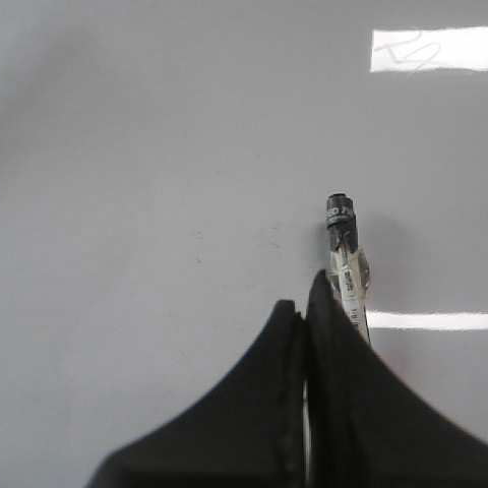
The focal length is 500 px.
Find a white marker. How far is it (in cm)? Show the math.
Pixel: (347, 259)
Opposite edges: (328, 268), (368, 267)
Span in the image = √((368 − 328)² + (268 − 267)²) = 40 px
Actual span ≈ 2.8 cm
Distance from the camera = focal length × actual span / span in the image = 500 × 2.8 / 40 = 35.0 cm
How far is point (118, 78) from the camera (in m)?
0.41
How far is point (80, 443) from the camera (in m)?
0.34
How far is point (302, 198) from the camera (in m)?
0.39
